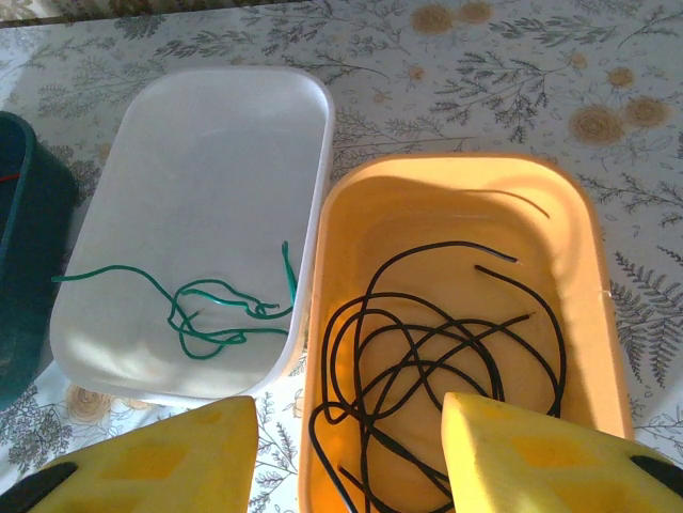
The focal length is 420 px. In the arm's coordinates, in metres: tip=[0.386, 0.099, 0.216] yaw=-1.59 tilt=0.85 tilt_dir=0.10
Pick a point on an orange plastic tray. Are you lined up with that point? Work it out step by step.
Orange plastic tray: pixel (515, 205)
Where the gripper would land, going straight down: (388, 427)
Error right in the image ≈ 0.099 m
Error up in the image ≈ 0.144 m
Image right, in the arm's axes = (cos(yaw), sin(yaw)) = (cos(-1.59), sin(-1.59)) = (-0.019, -1.000)
Image up, in the arm's axes = (-sin(yaw), cos(yaw)) = (1.000, -0.019)
Move = error right × image right + error up × image up = 0.099 × (-0.019, -1.000) + 0.144 × (1.000, -0.019) = (0.142, -0.102) m
Goal = tip + move = (0.386, 0.099) + (0.142, -0.102) = (0.528, -0.003) m
Distance to move = √(0.142² + (-0.102)²) = 0.175 m
Lined up (within 0.02 m)? 0.175 ≥ 0.02, so no
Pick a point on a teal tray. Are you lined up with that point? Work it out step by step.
Teal tray: pixel (36, 202)
Where the gripper would land, going straight down: (388, 427)
Error right in the image ≈ -0.257 m
Error up in the image ≈ 0.161 m
Image right, in the arm's axes = (cos(yaw), sin(yaw)) = (cos(-1.59), sin(-1.59)) = (-0.019, -1.000)
Image up, in the arm's axes = (-sin(yaw), cos(yaw)) = (1.000, -0.019)
Move = error right × image right + error up × image up = -0.257 × (-0.019, -1.000) + 0.161 × (1.000, -0.019) = (0.166, 0.254) m
Goal = tip + move = (0.386, 0.099) + (0.166, 0.254) = (0.552, 0.353) m
Distance to move = √(0.166² + 0.254²) = 0.303 m
Lined up (within 0.02 m)? 0.303 ≥ 0.02, so no
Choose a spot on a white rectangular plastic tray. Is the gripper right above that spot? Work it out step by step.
White rectangular plastic tray: pixel (215, 175)
Where the gripper would land, going straight down: (388, 427)
Error right in the image ≈ -0.138 m
Error up in the image ≈ 0.203 m
Image right, in the arm's axes = (cos(yaw), sin(yaw)) = (cos(-1.59), sin(-1.59)) = (-0.019, -1.000)
Image up, in the arm's axes = (-sin(yaw), cos(yaw)) = (1.000, -0.019)
Move = error right × image right + error up × image up = -0.138 × (-0.019, -1.000) + 0.203 × (1.000, -0.019) = (0.206, 0.134) m
Goal = tip + move = (0.386, 0.099) + (0.206, 0.134) = (0.592, 0.233) m
Distance to move = √(0.206² + 0.134²) = 0.246 m
Lined up (within 0.02 m)? 0.246 ≥ 0.02, so no
